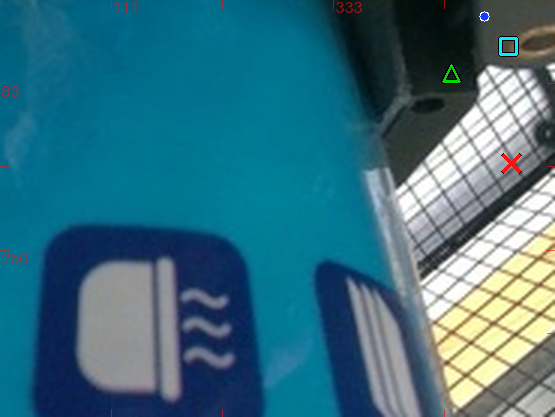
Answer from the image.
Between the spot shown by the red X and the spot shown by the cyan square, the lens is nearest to the spot shown by the cyan square.
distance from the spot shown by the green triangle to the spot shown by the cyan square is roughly 0.6 cm
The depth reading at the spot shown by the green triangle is 7.9 cm.
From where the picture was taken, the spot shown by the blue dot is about 7.1 cm away.
